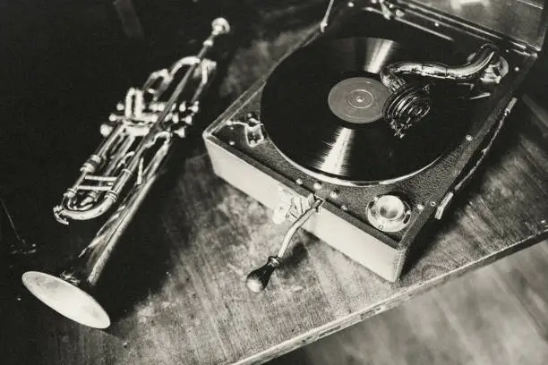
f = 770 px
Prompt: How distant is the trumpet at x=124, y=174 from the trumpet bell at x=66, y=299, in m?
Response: ~0.181 meters.

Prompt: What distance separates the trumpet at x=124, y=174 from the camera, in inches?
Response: ~39.4 inches.

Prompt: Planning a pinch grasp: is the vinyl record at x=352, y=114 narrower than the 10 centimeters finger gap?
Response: No.

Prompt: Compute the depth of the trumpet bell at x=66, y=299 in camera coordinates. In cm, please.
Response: ~91.2 centimeters.

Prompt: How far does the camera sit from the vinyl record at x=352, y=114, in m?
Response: ~0.955 meters.

